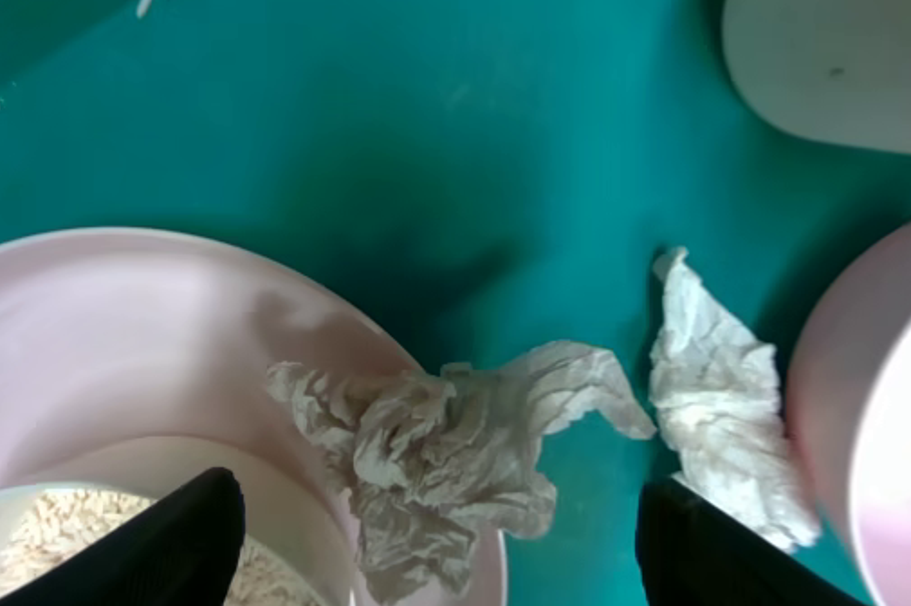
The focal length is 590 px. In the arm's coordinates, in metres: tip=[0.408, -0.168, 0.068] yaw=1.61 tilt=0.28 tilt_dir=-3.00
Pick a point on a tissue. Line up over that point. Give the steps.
Tissue: pixel (426, 437)
Going straight down, the gripper lands at: (441, 422)
Error right in the image: about -0.003 m
Error up in the image: about -0.004 m
Image right, in the arm's axes = (cos(yaw), sin(yaw)) = (cos(1.61), sin(1.61)) = (-0.039, 0.999)
Image up, in the arm's axes = (-sin(yaw), cos(yaw)) = (-0.999, -0.039)
Move = error right * image right + error up * image up = -0.003 * (-0.039, 0.999) + (-0.004) * (-0.999, -0.039) = (0.004, -0.003) m
Target = tip + move = (0.408, -0.168) + (0.004, -0.003) = (0.412, -0.171) m
Distance to move = sqrt(0.004^2 + (-0.003)^2) = 0.005 m
Lined up already (within 0.02 m)? 0.005 < 0.02, so yes
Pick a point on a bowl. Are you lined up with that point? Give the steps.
Bowl: pixel (902, 408)
Going straight down, the gripper lands at: (441, 422)
Error right in the image: about 0.124 m
Error up in the image: about -0.008 m (measured parallel to the ground, though from here the point appears above the landing spot)
Image right, in the arm's axes = (cos(yaw), sin(yaw)) = (cos(1.61), sin(1.61)) = (-0.039, 0.999)
Image up, in the arm's axes = (-sin(yaw), cos(yaw)) = (-0.999, -0.039)
Move = error right * image right + error up * image up = 0.124 * (-0.039, 0.999) + (-0.008) * (-0.999, -0.039) = (0.003, 0.124) m
Target = tip + move = (0.408, -0.168) + (0.003, 0.124) = (0.411, -0.044) m
Distance to move = sqrt(0.003^2 + 0.124^2) = 0.124 m
Lined up (within 0.02 m)? 0.124 >= 0.02, so no
